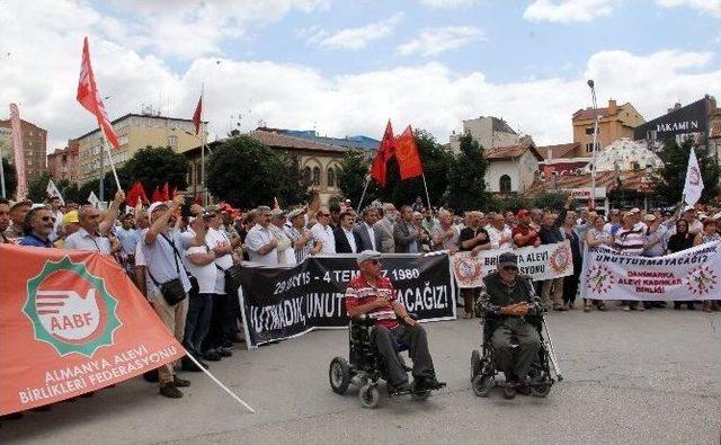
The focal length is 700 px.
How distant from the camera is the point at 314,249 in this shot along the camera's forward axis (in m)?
10.7

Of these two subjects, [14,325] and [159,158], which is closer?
[14,325]

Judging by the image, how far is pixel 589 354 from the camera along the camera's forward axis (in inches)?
333

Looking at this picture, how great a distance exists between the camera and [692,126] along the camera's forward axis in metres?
70.2

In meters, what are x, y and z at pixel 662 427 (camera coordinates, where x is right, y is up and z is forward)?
(2.40, -1.62, 5.54)

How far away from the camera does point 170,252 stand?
23.2ft

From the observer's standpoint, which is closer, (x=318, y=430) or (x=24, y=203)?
(x=318, y=430)

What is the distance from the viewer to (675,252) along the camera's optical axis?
13055mm

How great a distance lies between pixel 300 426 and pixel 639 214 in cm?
964

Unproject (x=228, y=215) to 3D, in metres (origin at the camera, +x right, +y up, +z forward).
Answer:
(-2.21, 0.11, 11.66)

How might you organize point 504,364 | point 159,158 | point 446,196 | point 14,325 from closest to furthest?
point 14,325, point 504,364, point 446,196, point 159,158

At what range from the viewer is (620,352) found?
8609mm

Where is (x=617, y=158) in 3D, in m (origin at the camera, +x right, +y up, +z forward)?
(27.63, 6.89, 75.00)

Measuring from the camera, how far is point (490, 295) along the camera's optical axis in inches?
268

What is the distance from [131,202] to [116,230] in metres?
13.1

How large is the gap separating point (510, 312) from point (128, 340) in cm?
349

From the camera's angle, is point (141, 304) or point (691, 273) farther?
point (691, 273)

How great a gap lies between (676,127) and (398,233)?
6851 centimetres

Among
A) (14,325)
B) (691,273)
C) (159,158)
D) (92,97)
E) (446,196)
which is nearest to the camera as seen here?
(14,325)

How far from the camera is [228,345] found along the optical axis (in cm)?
882

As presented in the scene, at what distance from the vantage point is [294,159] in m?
58.6

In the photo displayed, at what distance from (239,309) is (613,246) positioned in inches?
293

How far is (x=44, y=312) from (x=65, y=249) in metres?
0.71
